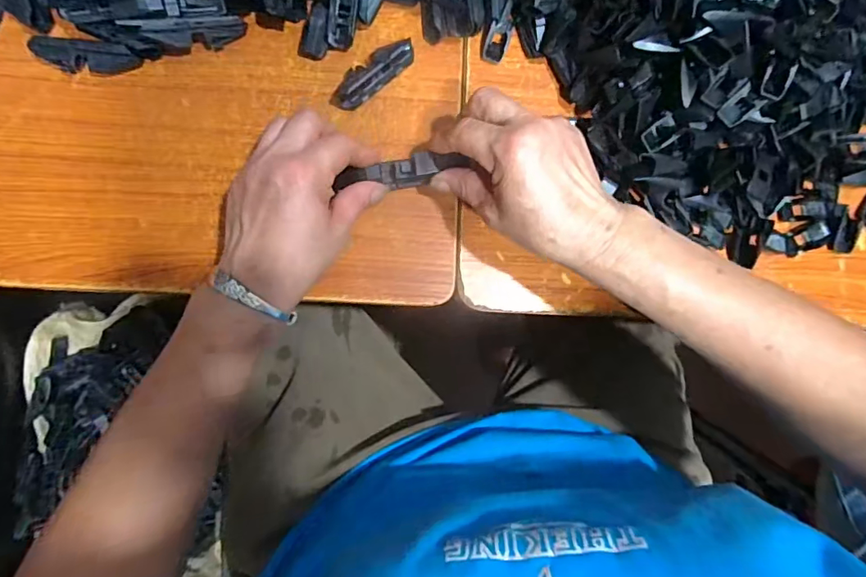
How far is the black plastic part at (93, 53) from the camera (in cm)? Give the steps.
Edge pixels: (29, 50), (145, 60)
True size ≈ 8.5 cm
Size in the image = √((145 - 29)² + (60 - 50)²) = 116 px
Focal length ≈ 490 px
Depth = focal length · true size / size in the image = 490 · 8.5 / 116 = 35.9 cm
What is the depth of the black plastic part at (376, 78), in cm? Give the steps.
Edge pixels: (331, 103), (412, 43)
True size ≈ 7.8 cm
Size in the image = √((412 - 331)² + (103 - 43)²) = 101 px
Depth = focal length · true size / size in the image = 490 · 7.8 / 101 = 37.8 cm
